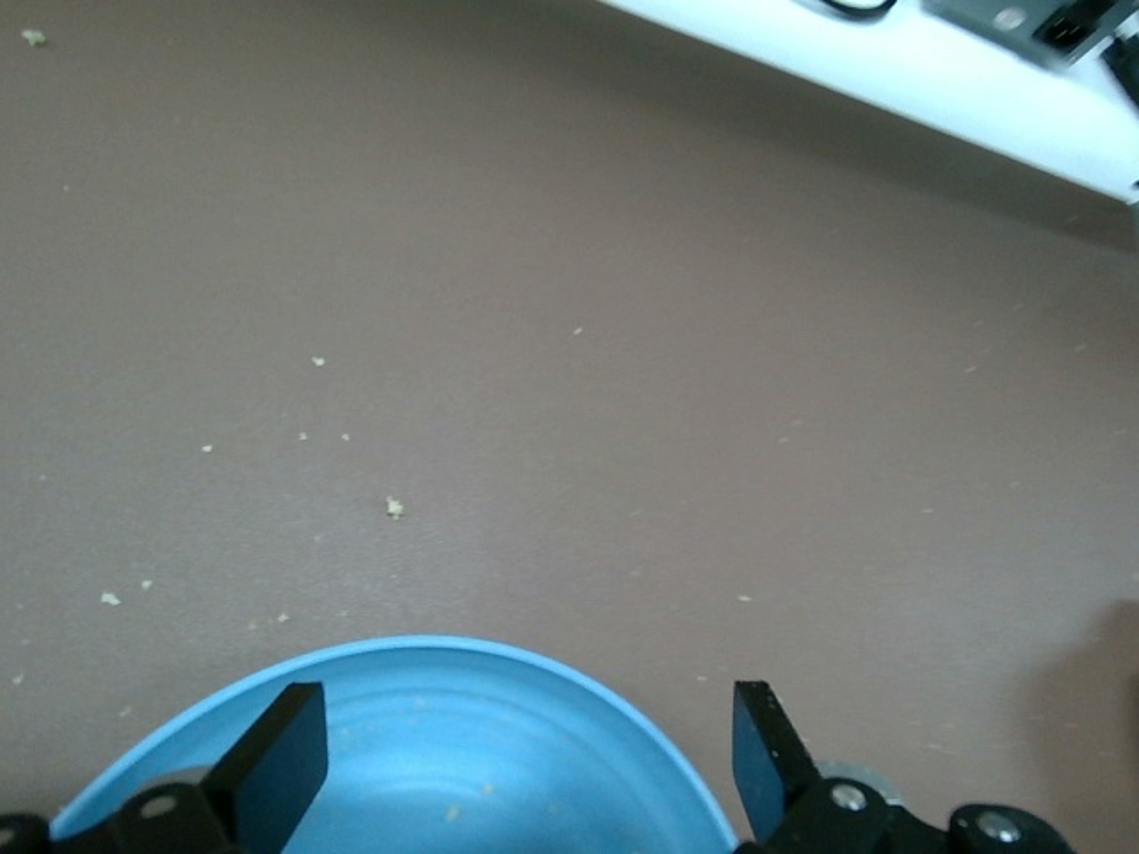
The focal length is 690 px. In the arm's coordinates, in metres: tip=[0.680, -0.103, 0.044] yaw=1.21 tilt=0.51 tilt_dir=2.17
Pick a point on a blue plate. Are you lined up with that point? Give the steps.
Blue plate: pixel (445, 757)
Spot straight below the gripper: (511, 692)
Offset right in the image ≈ -0.016 m
Offset up in the image ≈ -0.017 m
Image right, in the arm's axes = (cos(yaw), sin(yaw)) = (cos(1.21), sin(1.21)) = (0.353, 0.936)
Image up, in the arm's axes = (-sin(yaw), cos(yaw)) = (-0.936, 0.353)
Move = offset right * image right + offset up * image up = -0.016 * (0.353, 0.936) + (-0.017) * (-0.936, 0.353) = (0.010, -0.021) m
Goal = tip + move = (0.680, -0.103) + (0.010, -0.021) = (0.690, -0.124) m
Length of the move = sqrt(0.010^2 + (-0.021)^2) = 0.023 m
Lined up (within 0.02 m)? 0.023 >= 0.02, so no
